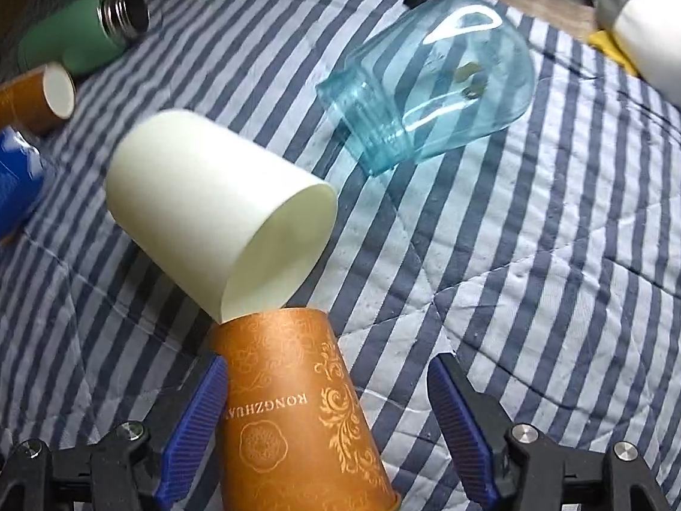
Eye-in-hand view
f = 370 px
If a horizontal line sweeps up the photo from its bottom edge, which would it touch first, the cream cup located at (216,206) or the green flask? The cream cup.
After a 180-degree roll of the camera about its lens axis, is the orange paper cup located at (300,428) pictured to the right or left of the green flask? Left.
Suppose a depth-based mist overlay is applied to the picture. Which of the orange paper cup located at (300,428) or the green flask would be hidden less by the mist? The orange paper cup.
A person stands opposite the camera, facing it. Is 'reach right from the green flask' the right advice for getting the cream cup located at (216,206)? No.
